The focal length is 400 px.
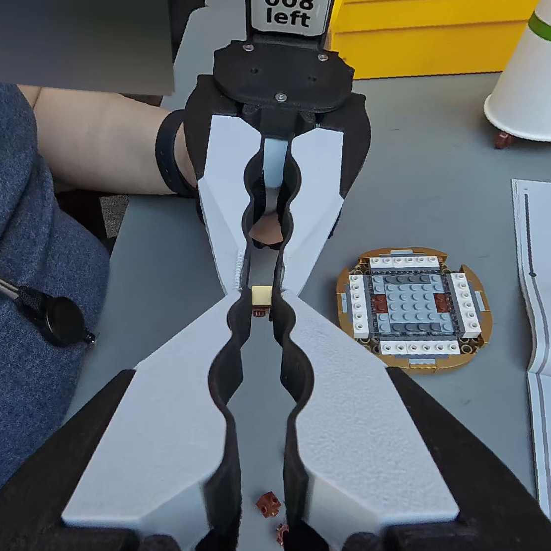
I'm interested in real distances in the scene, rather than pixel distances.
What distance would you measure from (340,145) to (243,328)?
118 mm

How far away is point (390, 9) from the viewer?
0.429 m

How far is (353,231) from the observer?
0.342 metres

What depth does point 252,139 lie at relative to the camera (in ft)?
0.652

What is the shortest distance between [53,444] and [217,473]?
33 millimetres

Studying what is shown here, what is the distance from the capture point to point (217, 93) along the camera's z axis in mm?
215

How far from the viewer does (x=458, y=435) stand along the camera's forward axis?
0.247 feet

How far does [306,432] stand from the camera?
76mm

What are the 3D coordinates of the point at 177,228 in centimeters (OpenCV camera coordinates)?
(-8.7, -3.9, 35.8)

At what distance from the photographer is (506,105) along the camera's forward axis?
381 millimetres

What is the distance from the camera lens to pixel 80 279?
28.3 cm

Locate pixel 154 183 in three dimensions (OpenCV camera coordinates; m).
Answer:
(-0.106, -0.077, 0.361)

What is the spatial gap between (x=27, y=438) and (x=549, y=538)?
0.259m
